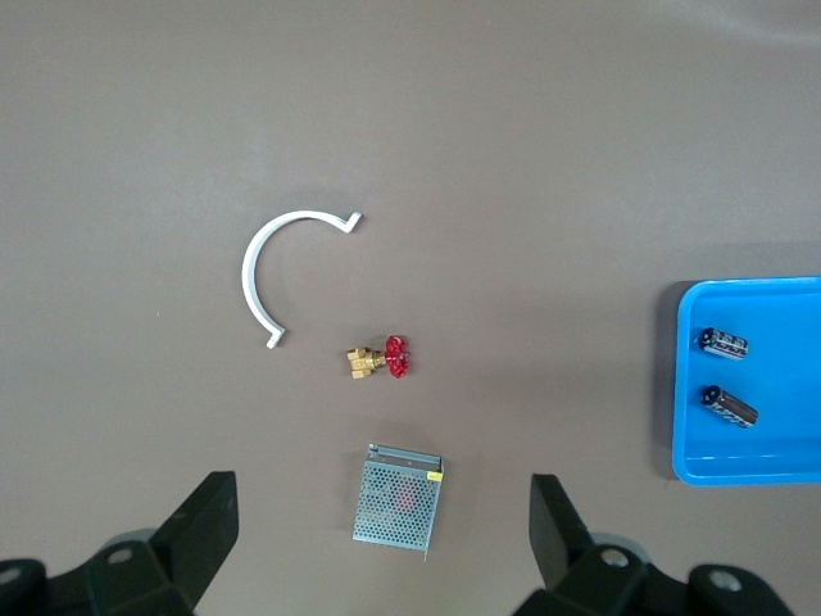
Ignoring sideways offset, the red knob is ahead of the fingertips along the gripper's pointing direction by 440 mm.
